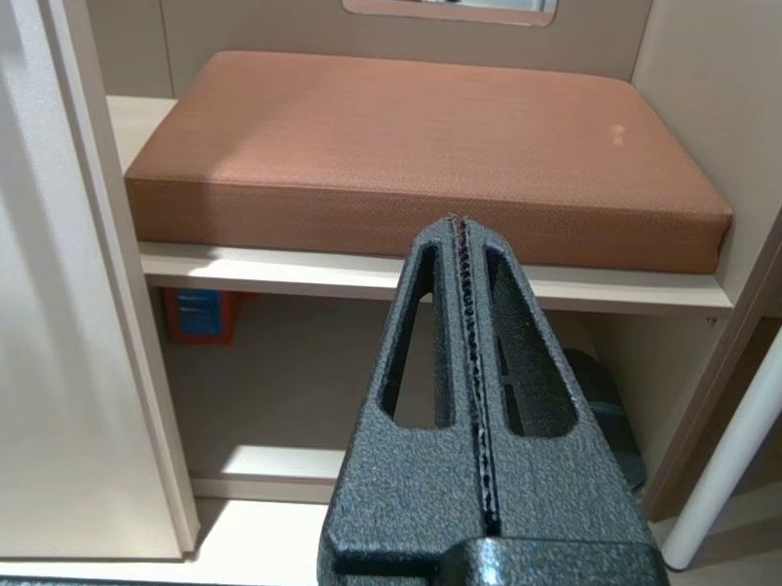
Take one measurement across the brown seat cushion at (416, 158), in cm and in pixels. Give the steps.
True size ~ 67.9 cm
Edges: (147, 143), (703, 175)
Size in pixels = sqrt((703 - 147)**2 + (175 - 143)**2) = 557 px
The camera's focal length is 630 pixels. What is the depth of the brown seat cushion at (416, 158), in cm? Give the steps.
Distance from the camera = focal length * true size / size in pixels = 630 * 67.9 / 557 = 76.8 cm
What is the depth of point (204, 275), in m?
0.71
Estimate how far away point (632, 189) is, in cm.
73.2
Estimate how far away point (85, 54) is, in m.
0.49
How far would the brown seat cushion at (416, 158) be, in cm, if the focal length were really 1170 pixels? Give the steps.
Distance from the camera = focal length * true size / size in pixels = 1170 * 67.9 / 557 = 142.6 cm
